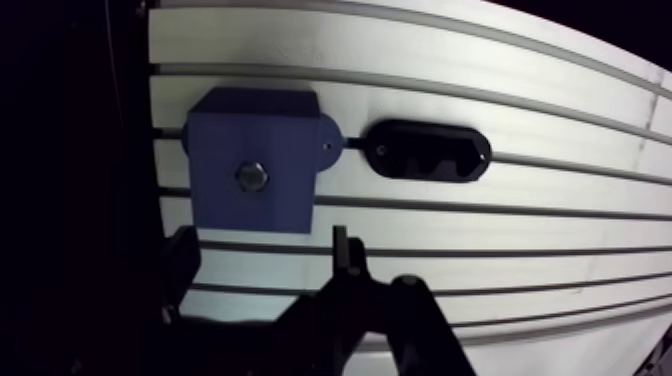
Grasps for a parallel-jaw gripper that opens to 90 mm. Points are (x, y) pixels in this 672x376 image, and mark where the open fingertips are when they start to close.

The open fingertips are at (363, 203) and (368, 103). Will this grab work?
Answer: No

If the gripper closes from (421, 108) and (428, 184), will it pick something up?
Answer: Yes

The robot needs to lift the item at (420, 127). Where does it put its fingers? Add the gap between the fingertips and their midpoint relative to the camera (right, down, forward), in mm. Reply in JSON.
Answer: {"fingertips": [[430, 193], [438, 101]], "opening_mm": 76, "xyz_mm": [78, -37, 284]}

